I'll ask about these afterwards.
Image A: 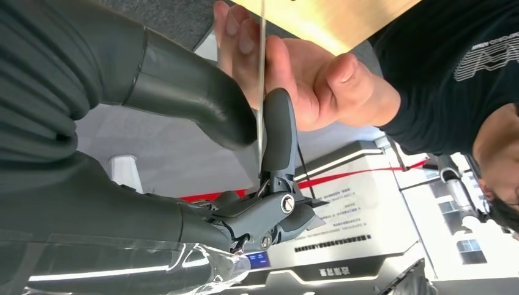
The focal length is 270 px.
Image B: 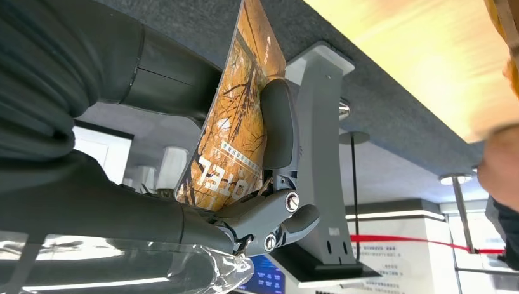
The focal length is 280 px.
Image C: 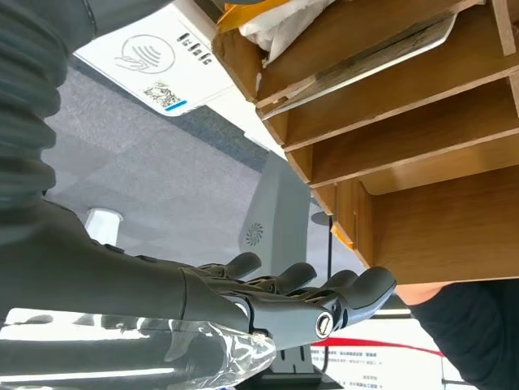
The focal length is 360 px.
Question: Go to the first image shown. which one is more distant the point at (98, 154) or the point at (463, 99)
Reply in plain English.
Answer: It's the point at (98, 154).

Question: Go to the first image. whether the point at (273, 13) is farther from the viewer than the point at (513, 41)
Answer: No.

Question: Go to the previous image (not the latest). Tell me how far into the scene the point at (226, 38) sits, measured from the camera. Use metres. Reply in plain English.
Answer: The point at (226, 38) sits about 1.450 meters away.

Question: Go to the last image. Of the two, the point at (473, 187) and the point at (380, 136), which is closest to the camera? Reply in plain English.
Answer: The nearer one is the point at (380, 136).

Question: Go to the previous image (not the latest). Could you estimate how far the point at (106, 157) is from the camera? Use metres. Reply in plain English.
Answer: I'd estimate 2.758 meters.

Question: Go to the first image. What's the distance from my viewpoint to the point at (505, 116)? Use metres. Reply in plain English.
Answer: Depth: 0.653 meters.

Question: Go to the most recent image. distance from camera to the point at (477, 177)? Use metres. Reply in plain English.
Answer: 0.204 meters or so.

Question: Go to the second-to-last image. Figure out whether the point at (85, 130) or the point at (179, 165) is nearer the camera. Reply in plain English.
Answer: The point at (85, 130) sits closer.

